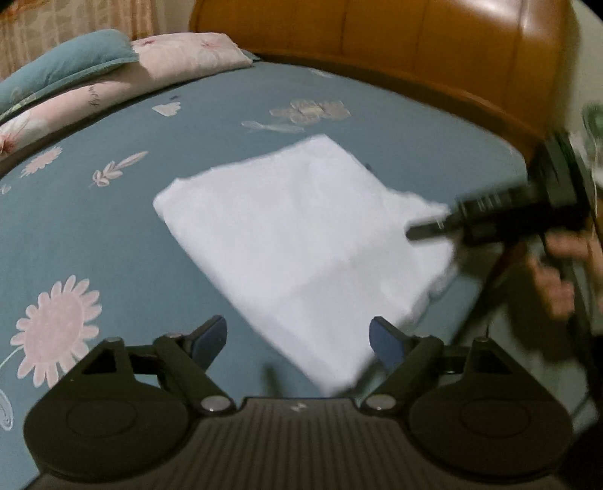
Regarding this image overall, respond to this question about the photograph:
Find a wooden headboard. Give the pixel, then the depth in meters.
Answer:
(414, 41), 0.543 meters

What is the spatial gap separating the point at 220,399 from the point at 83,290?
0.943 feet

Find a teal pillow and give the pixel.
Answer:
[63, 63]

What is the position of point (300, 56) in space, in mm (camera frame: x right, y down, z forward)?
(9, -704, 819)

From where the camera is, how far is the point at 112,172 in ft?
1.324

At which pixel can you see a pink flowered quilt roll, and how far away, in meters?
(112, 87), 0.605 meters

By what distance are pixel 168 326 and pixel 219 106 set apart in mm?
552

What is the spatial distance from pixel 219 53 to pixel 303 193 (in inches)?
34.34

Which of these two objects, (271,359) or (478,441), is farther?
(271,359)

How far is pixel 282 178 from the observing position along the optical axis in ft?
1.087

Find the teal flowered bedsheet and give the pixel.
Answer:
[112,234]

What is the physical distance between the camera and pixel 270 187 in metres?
0.319

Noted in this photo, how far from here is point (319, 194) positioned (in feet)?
1.028

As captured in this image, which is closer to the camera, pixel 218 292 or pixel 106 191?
pixel 218 292

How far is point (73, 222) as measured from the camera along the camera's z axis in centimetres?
32.2

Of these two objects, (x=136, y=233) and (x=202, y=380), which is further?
(x=136, y=233)

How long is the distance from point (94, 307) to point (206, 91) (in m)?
0.699

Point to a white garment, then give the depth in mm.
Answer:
(301,234), 276 mm

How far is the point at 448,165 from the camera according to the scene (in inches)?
16.06

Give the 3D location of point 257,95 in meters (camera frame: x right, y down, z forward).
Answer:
(-0.104, -0.404, 0.627)

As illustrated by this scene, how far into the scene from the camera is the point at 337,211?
0.965 feet

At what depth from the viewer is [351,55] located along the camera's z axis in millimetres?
704
